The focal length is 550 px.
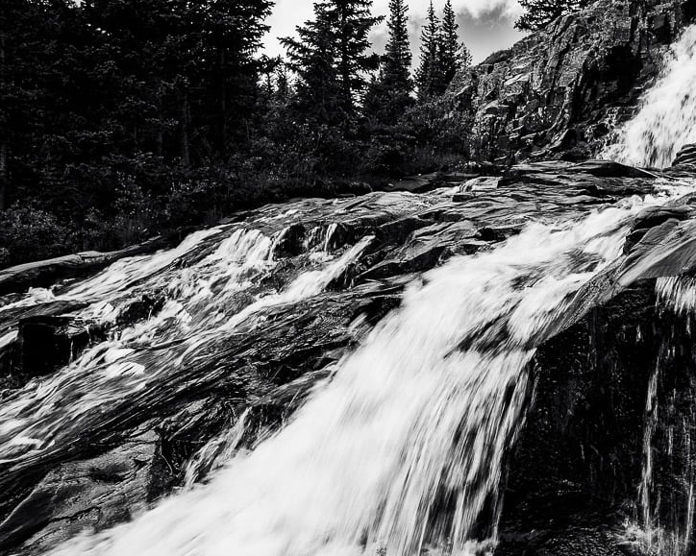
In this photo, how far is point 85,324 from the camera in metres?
10.3

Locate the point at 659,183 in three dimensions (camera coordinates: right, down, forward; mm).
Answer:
(7442, -2262, 12166)

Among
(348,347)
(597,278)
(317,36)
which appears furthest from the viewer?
(317,36)

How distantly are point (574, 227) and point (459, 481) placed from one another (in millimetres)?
5770

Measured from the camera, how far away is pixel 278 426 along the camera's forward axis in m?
5.46

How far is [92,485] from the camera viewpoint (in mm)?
5339

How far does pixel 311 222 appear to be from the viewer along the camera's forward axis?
12134 millimetres

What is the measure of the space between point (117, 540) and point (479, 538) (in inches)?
113

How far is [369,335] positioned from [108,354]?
524cm

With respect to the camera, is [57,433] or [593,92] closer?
[57,433]

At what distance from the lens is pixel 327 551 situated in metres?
4.16

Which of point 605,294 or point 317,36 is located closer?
point 605,294

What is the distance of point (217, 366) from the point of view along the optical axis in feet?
22.9

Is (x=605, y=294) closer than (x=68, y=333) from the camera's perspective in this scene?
Yes

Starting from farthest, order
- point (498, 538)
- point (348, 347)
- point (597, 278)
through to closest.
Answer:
point (348, 347) → point (597, 278) → point (498, 538)

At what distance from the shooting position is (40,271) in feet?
46.4

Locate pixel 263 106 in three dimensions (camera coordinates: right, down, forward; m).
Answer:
(-3.99, -8.60, 28.62)

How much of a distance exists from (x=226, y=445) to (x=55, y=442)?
263 cm

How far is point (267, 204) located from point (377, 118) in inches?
433

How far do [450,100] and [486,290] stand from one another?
104 ft

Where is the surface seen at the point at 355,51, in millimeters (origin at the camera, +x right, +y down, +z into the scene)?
(508, -11353, 27914)

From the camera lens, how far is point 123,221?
17773 millimetres

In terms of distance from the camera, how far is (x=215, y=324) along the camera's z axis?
969 centimetres
